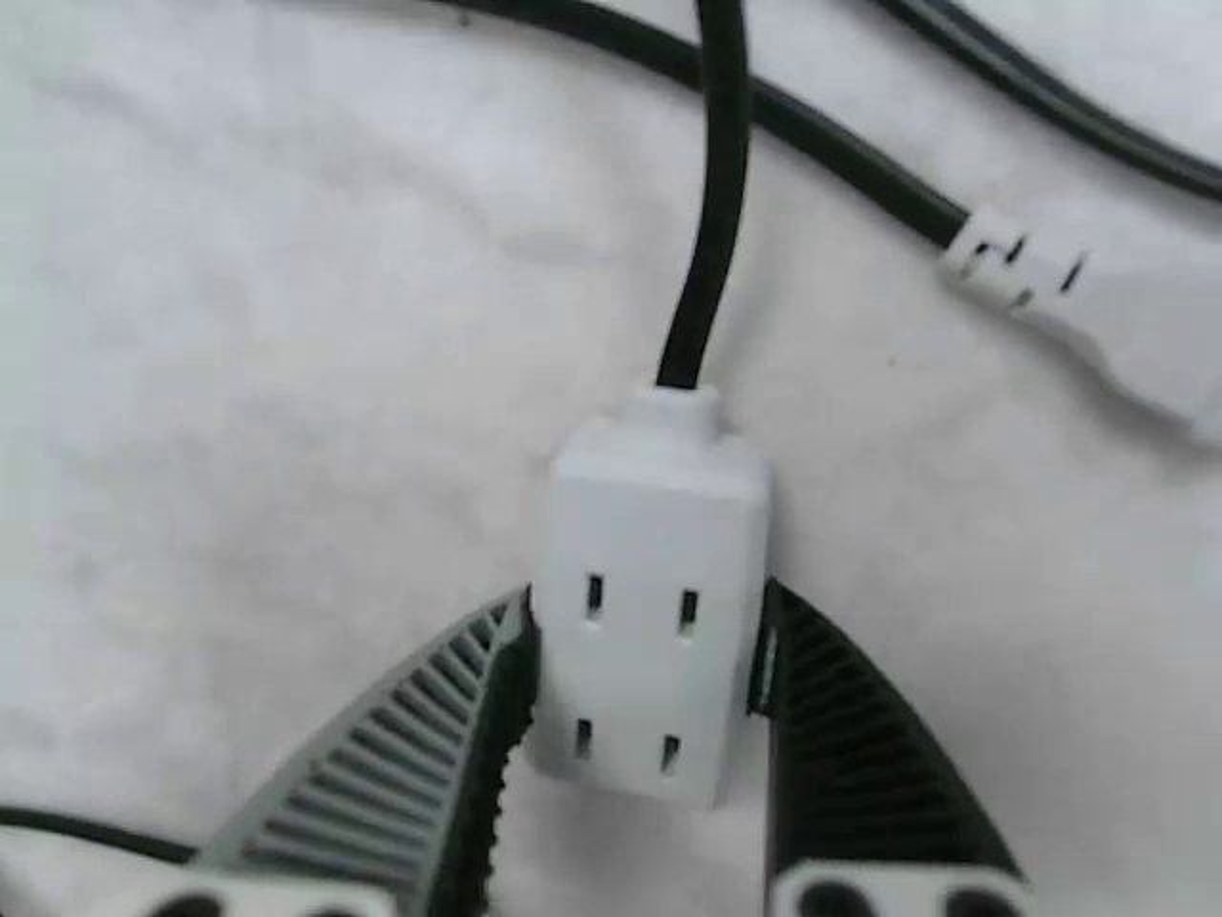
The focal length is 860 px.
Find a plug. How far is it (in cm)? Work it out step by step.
Position in the image: (655, 549)
Edge pixels: (619, 790), (677, 391)
Size in the image = √((677 - 619)² + (790 - 391)²) = 403 px
Actual size ≈ 5.4 cm
Distance from the camera = focal length · actual size / size in the image = 860 · 5.4 / 403 = 11.5 cm
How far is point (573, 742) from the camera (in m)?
0.116
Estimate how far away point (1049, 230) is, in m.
0.108
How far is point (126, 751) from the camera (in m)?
0.158
